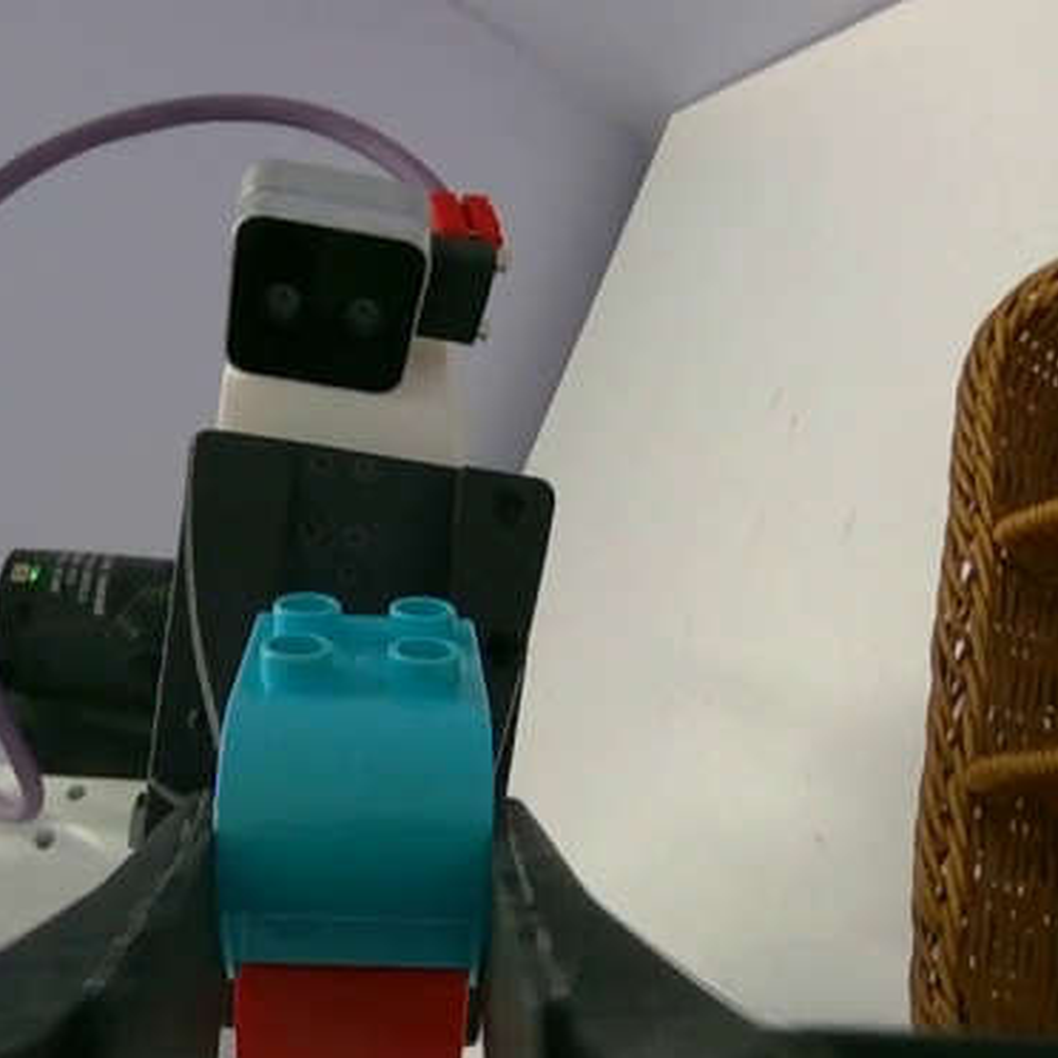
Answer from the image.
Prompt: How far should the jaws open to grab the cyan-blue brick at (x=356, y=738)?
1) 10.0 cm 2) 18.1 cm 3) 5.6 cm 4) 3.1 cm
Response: 4

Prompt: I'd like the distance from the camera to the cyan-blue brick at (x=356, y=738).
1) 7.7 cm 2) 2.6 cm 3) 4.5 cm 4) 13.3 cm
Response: 4

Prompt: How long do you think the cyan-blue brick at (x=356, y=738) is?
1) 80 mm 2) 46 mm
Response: 2

